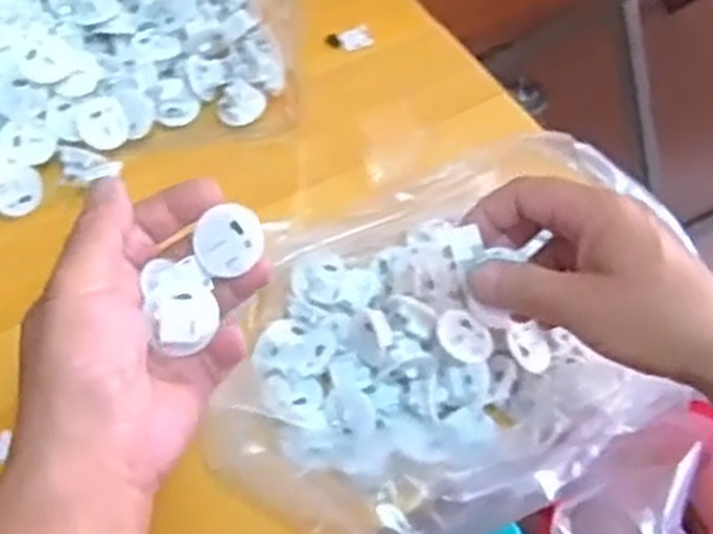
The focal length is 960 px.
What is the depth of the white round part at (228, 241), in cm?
43.9
